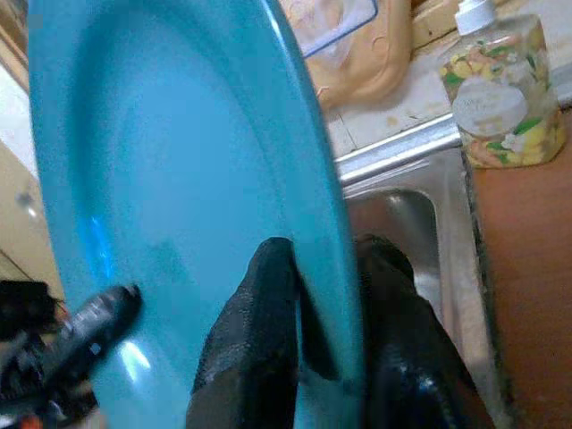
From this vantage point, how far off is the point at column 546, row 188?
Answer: 298 mm
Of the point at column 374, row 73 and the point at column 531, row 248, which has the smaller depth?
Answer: the point at column 531, row 248
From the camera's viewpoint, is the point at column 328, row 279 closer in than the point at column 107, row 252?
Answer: yep
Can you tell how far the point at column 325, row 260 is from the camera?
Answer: 66 mm
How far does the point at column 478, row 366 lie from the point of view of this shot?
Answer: 205 mm
